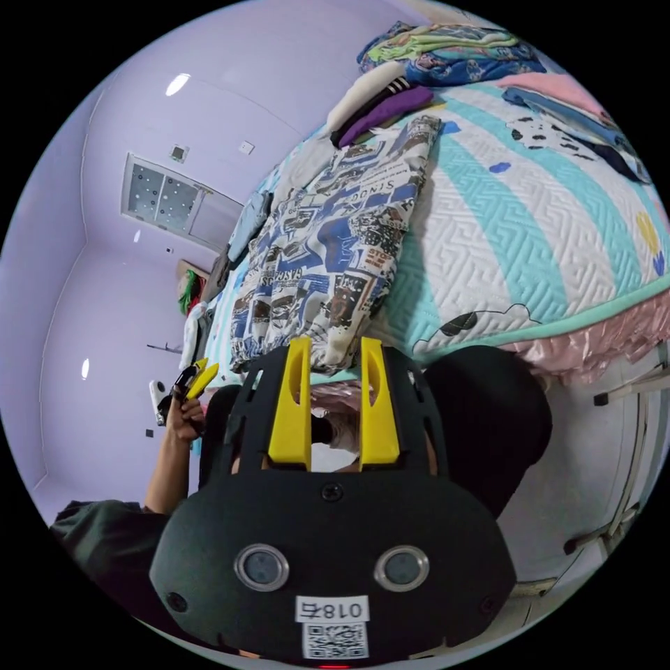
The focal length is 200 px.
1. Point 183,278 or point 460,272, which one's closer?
Point 460,272.
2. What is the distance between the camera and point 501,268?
12.3cm.
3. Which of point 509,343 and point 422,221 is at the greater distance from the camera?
Point 422,221.
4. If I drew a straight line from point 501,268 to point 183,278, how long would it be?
316.5cm.
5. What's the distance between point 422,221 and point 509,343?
15.5cm.
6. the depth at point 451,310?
15.8cm.
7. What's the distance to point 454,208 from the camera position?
15.9cm.
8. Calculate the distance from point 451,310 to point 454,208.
11.6cm.
